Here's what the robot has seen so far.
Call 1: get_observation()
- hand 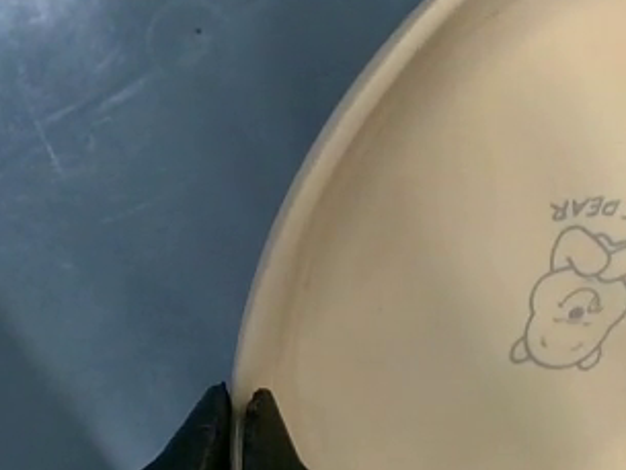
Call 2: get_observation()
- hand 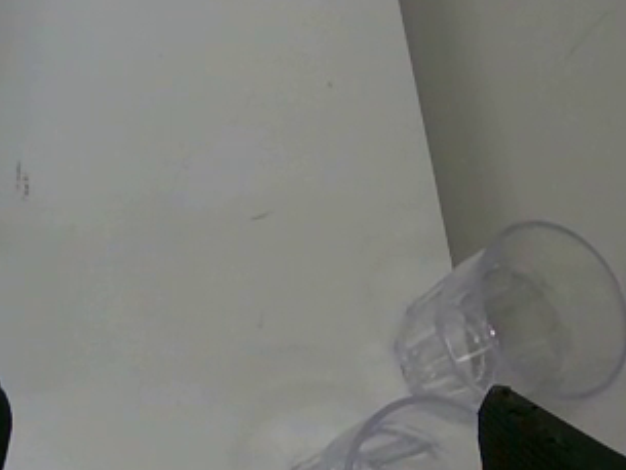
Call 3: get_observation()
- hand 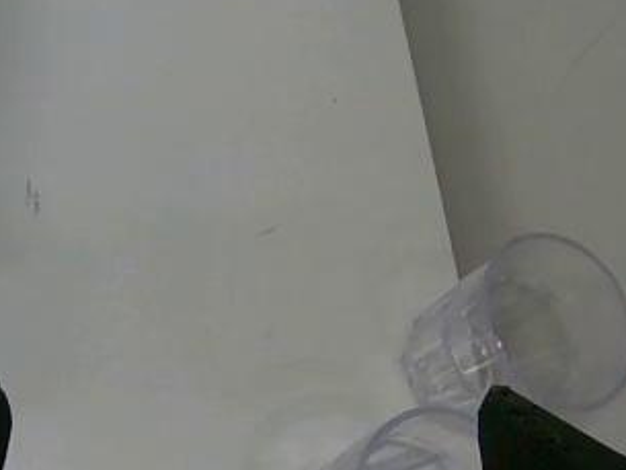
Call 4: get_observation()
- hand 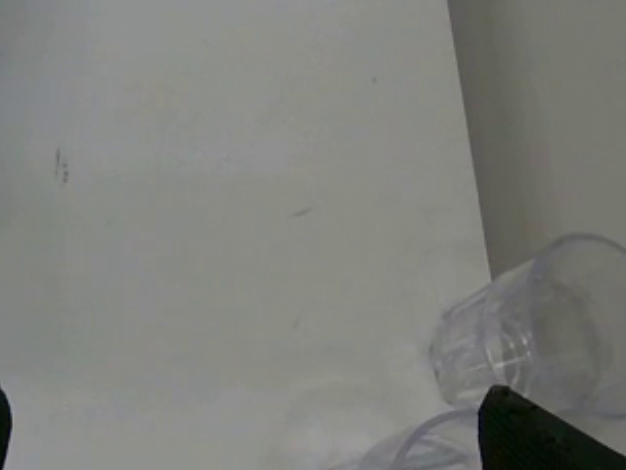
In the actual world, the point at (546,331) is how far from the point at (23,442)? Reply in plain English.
The straight-line distance between the point at (546,331) and the point at (23,442) is 0.262 metres.
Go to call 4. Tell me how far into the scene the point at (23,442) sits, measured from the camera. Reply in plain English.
From the lens, the point at (23,442) is about 0.321 metres away.
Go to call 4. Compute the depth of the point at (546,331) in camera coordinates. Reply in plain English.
In camera coordinates, the point at (546,331) has a depth of 0.420 metres.
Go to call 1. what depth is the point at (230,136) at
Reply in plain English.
From the lens, the point at (230,136) is about 0.234 metres away.
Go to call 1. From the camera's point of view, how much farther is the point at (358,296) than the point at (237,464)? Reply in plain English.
The point at (358,296) is farther from the camera than the point at (237,464) by 0.045 metres.
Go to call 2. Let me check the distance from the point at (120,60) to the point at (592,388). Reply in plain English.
The 3D distance between the point at (120,60) and the point at (592,388) comes to 0.282 metres.
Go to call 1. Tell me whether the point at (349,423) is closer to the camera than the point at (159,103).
Yes.
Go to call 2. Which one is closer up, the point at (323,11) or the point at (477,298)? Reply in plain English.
Between the point at (323,11) and the point at (477,298), the one that comes first in depth is the point at (477,298).
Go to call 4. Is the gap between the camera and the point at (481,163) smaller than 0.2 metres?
No.
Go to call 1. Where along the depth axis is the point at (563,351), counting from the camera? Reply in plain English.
The image puts the point at (563,351) at a depth of 0.186 metres.
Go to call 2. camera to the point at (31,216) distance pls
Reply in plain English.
The distance between the lens and the point at (31,216) is 0.370 metres.
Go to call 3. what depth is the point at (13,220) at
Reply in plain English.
The estimated depth of the point at (13,220) from the camera is 0.372 metres.
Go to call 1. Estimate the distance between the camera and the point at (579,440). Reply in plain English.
The range from the camera to the point at (579,440) is 0.199 metres.
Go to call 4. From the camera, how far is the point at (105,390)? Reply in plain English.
Looking through the camera, the point at (105,390) is about 0.342 metres away.
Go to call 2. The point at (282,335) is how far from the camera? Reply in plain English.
Looking through the camera, the point at (282,335) is about 0.399 metres away.
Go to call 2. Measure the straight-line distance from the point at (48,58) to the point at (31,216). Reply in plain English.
Taking depth into account, the point at (48,58) and the point at (31,216) are 0.086 metres apart.
